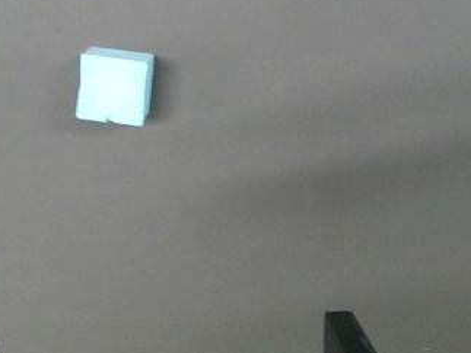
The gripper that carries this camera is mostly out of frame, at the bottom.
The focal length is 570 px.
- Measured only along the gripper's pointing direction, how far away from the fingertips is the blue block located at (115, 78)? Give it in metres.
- 0.354 m.
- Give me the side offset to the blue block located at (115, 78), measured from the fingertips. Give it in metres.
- Left: 0.063 m.
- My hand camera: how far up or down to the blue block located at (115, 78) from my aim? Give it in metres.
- Up: 0.084 m.
